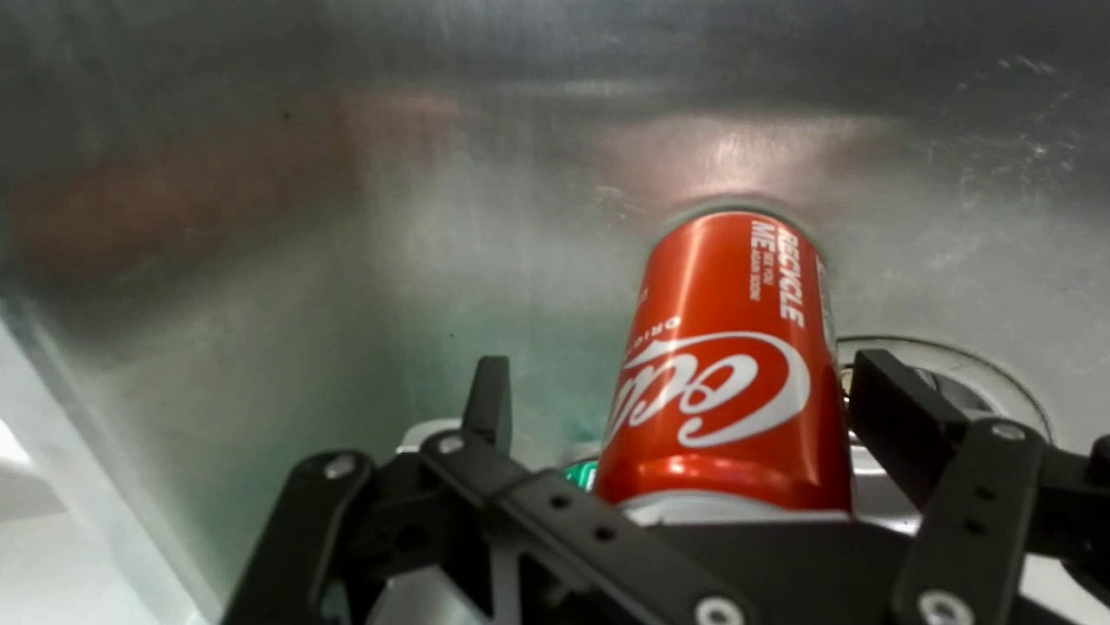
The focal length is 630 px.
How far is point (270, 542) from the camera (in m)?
0.09
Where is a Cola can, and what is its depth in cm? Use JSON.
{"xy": [726, 430], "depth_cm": 12.7}
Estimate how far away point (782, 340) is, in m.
0.15
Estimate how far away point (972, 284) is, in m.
0.19
